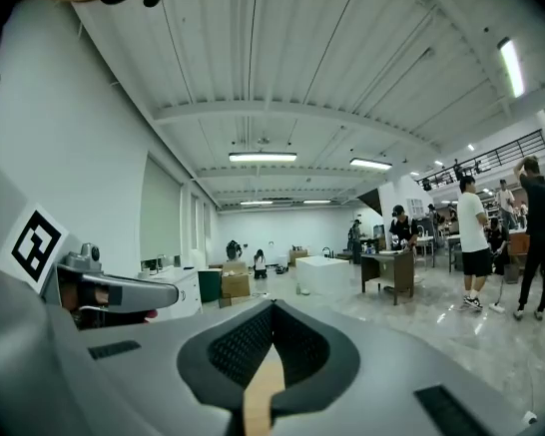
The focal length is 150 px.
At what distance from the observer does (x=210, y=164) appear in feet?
10.339

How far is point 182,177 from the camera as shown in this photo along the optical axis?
113.73 inches

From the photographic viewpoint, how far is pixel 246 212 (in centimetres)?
493.8

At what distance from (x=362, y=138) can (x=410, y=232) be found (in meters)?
1.909

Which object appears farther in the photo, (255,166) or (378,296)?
(255,166)

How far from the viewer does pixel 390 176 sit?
3.866 metres

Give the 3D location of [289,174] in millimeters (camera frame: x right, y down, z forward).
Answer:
(430, -1094, 3662)

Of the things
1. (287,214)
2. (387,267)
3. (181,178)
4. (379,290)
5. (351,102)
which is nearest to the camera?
(351,102)

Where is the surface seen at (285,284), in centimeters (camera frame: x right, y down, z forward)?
(32.5, 162.4, 344.7)

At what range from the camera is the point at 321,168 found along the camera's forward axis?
3.744 metres

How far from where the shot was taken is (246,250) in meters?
4.808

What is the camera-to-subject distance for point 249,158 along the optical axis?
247.4 cm

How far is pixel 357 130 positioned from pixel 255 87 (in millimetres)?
1864

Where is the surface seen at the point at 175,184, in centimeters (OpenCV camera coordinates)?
(-207.0, -74.0, 288.3)

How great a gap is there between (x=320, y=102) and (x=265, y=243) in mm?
4089

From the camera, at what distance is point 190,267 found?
2.083 meters

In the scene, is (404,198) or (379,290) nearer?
(379,290)

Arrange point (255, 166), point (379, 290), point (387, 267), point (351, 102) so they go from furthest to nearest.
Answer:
point (255, 166)
point (379, 290)
point (387, 267)
point (351, 102)

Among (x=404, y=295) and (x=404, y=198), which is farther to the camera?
(x=404, y=198)

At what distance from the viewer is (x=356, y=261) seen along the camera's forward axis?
4650 mm

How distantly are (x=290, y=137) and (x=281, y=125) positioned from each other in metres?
0.363

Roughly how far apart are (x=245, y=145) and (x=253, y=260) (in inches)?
138.92

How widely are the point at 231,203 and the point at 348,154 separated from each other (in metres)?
3.645
